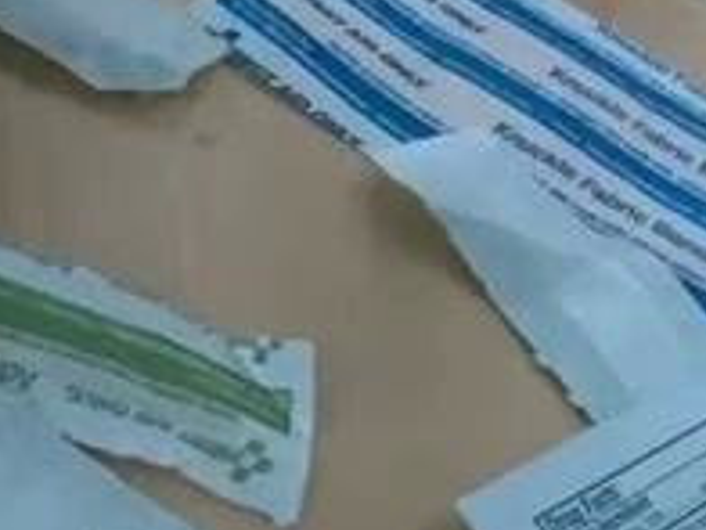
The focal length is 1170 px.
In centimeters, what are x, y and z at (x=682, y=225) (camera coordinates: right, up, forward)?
(4.1, 0.4, 16.8)

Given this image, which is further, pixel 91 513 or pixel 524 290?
pixel 524 290

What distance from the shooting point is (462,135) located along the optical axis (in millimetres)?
162

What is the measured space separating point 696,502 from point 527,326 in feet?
0.088

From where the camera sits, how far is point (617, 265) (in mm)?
157

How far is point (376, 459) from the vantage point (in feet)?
0.421

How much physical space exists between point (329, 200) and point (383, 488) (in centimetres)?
4.0

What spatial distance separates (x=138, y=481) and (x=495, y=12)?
0.322ft

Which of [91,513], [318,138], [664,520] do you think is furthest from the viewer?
[318,138]

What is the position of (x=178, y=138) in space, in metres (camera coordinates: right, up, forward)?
(-0.022, 0.016, 0.147)

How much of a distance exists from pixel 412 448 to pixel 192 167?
0.143 ft

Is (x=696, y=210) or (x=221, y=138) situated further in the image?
(x=696, y=210)

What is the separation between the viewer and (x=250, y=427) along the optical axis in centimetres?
12.5

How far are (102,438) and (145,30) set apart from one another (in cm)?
6.3

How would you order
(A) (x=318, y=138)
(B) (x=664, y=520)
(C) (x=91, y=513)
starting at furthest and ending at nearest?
(A) (x=318, y=138) → (B) (x=664, y=520) → (C) (x=91, y=513)

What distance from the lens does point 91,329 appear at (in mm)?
125

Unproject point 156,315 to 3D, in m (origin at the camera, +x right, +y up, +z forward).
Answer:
(-0.022, -0.005, 0.129)

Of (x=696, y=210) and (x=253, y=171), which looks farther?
(x=696, y=210)

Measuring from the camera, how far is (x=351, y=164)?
15.5 centimetres

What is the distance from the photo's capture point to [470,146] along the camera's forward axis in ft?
0.527

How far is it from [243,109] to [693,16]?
0.080 meters

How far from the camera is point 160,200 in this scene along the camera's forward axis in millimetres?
140

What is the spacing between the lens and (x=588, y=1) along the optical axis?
0.194m
